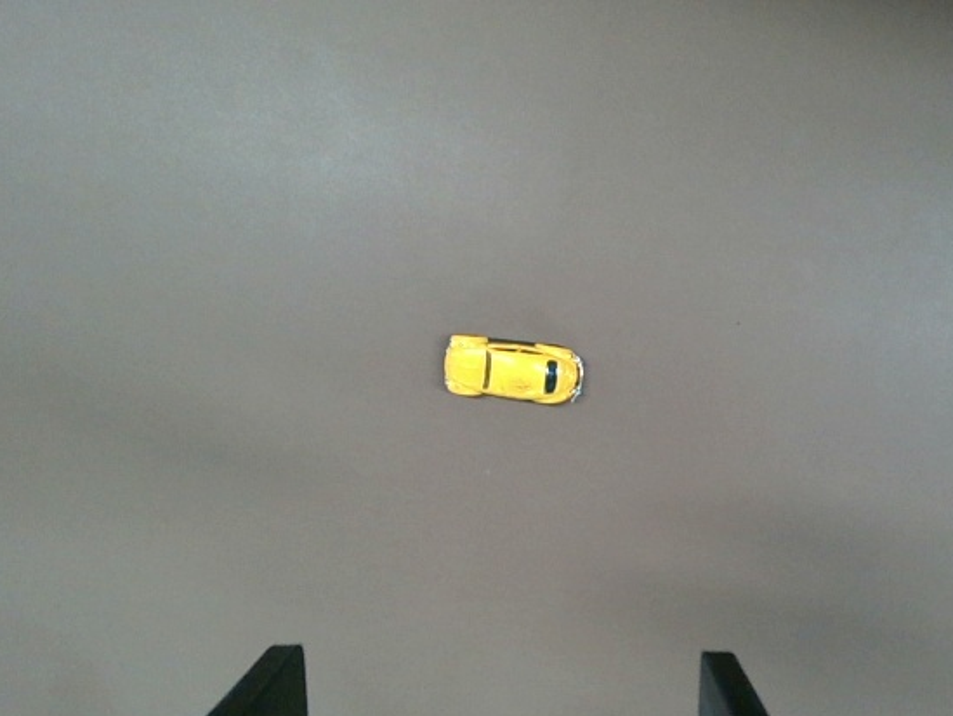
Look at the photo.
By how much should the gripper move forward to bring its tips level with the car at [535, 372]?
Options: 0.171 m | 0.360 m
0.360 m
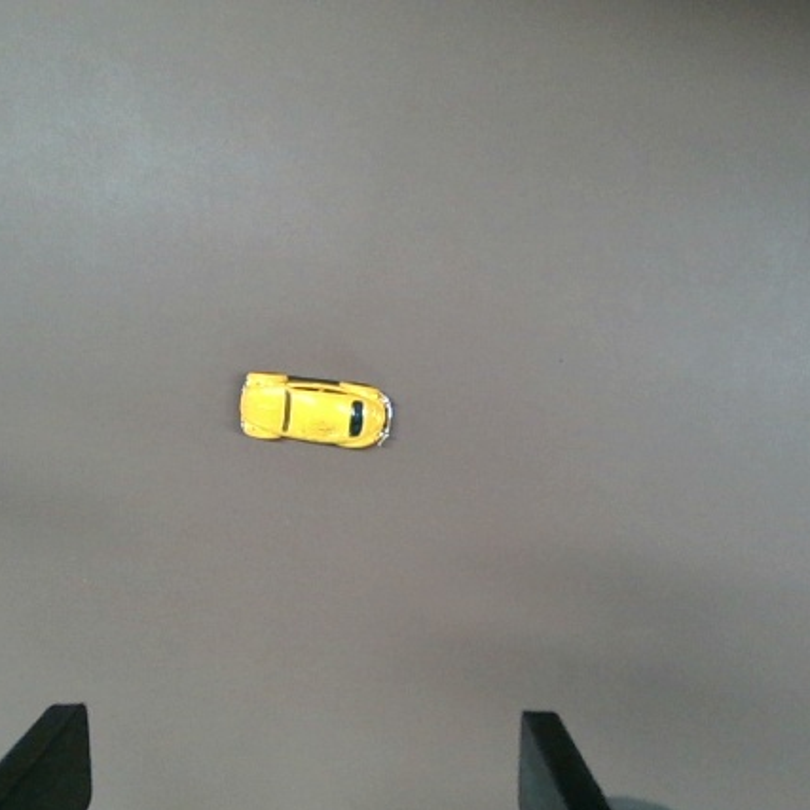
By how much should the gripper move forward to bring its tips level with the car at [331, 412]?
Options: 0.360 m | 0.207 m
0.360 m
